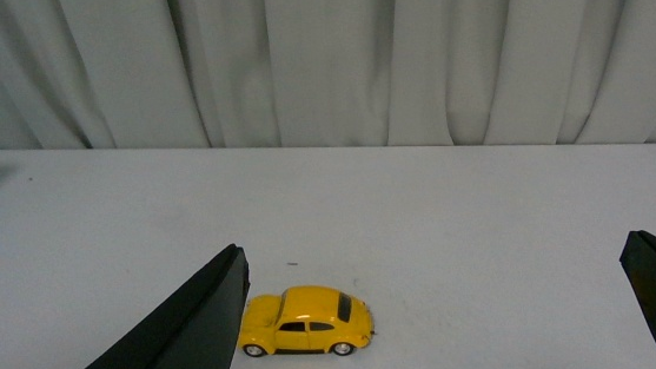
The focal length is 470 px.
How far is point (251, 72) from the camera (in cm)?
53.7
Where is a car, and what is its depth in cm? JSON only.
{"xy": [307, 322], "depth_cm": 31.4}
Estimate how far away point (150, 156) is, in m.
0.620
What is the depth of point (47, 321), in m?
0.401
